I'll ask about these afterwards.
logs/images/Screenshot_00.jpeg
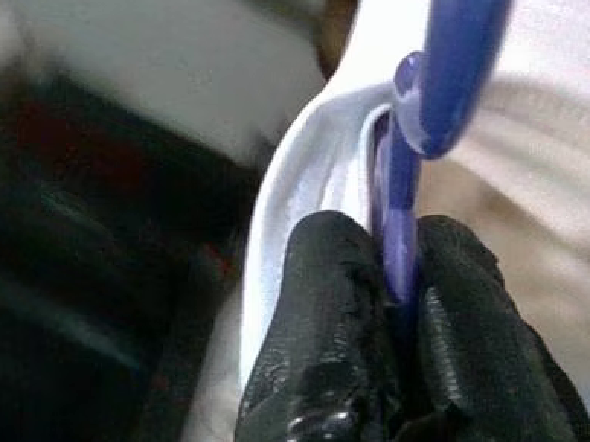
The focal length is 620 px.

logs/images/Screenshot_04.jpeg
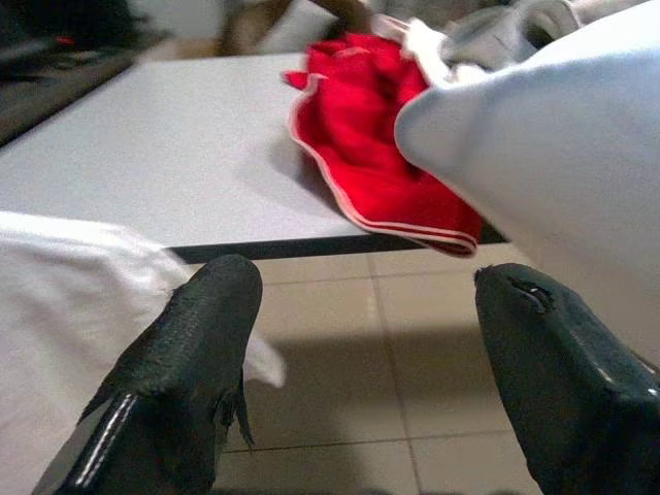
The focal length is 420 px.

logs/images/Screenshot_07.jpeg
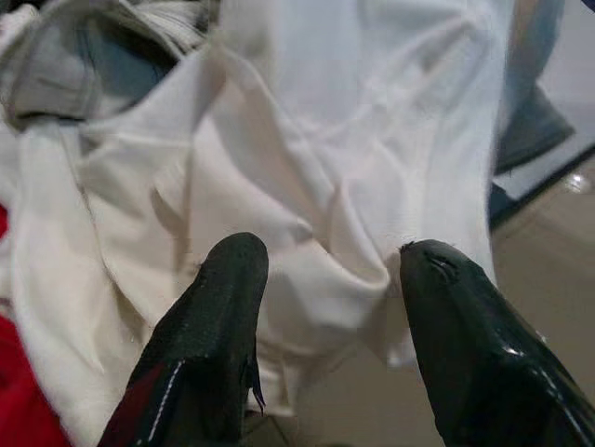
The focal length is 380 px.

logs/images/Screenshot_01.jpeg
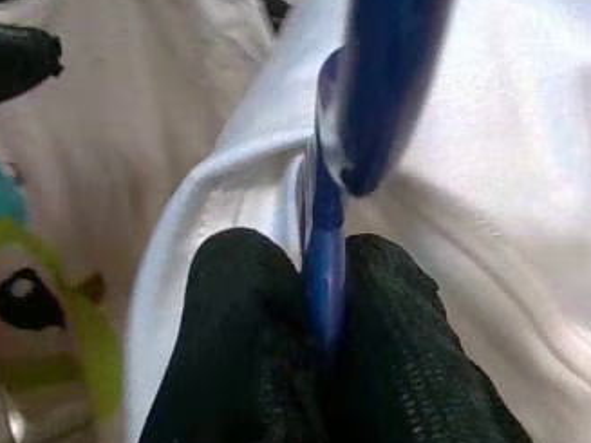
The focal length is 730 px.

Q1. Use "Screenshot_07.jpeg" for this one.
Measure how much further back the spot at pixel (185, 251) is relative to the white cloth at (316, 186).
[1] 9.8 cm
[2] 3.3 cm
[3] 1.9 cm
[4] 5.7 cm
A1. 4

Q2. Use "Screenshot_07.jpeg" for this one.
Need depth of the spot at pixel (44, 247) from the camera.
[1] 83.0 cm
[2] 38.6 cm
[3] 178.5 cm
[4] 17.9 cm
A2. 4

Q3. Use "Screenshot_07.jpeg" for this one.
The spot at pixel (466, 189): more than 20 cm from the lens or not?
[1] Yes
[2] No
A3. 2

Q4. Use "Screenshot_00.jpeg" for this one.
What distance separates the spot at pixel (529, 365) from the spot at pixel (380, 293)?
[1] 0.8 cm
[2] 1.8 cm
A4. 2

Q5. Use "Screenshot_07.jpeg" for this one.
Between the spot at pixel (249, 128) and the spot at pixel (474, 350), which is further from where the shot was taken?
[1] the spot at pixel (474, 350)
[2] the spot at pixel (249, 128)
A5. 2

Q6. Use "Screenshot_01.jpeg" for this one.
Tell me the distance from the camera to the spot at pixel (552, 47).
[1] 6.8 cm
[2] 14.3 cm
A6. 2

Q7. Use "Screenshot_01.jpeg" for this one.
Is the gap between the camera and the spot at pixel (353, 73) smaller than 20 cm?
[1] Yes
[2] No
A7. 1

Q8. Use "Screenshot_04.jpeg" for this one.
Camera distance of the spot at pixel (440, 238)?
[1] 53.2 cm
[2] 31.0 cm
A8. 2

